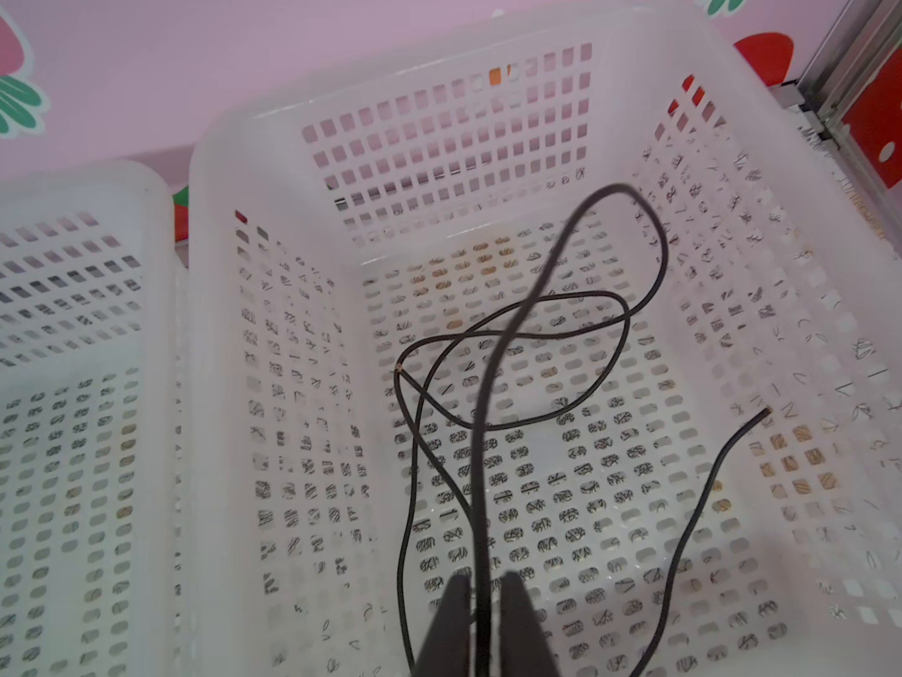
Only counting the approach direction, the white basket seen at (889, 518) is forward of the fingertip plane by 6.0 centimeters.
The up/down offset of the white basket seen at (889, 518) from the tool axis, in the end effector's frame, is 4.2 centimeters down.
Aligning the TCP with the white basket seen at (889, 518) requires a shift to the right.
